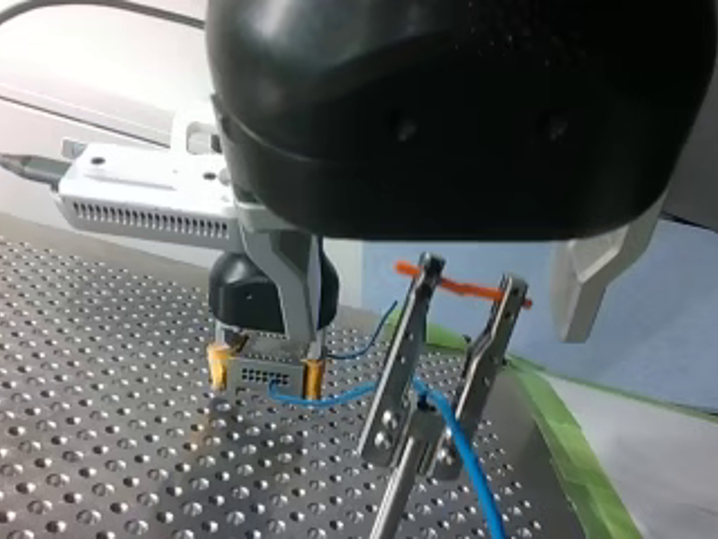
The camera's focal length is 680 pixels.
How long would a straight line from the post clip at (398, 367) to pixel (1, 506) be, in mm? No need to be exact. Answer in a sentence.
Answer: Taking depth into account, the post clip at (398, 367) and pixel (1, 506) are 198 mm apart.
Range to the post clip at (398, 367), in mm? No need to be exact. Answer in a sentence.
Answer: In this image, the depth of the post clip at (398, 367) is roughly 190 mm.
please estimate depth for pixel (160, 189)
Answer in mm. No need to be exact. Answer in a sentence.
Answer: From where the picture was taken, pixel (160, 189) is about 276 mm away.
which is nearer, pixel (1, 506) or pixel (420, 308)
Answer in a sentence.
Answer: Of pixel (1, 506) and pixel (420, 308), the shallower in depth is pixel (420, 308).
If I'm looking through this camera, how far away is pixel (685, 227), in mm? No need to be exact. Answer in a sentence.
Answer: The scene depth at pixel (685, 227) is 1136 mm.
Report the depth value at pixel (61, 250). Answer in mm. No need to be exact. Answer in a sentence.
Answer: Pixel (61, 250) sits 587 mm from the camera.
More than 900 mm between the camera and pixel (180, 306)? True or false?
Answer: False
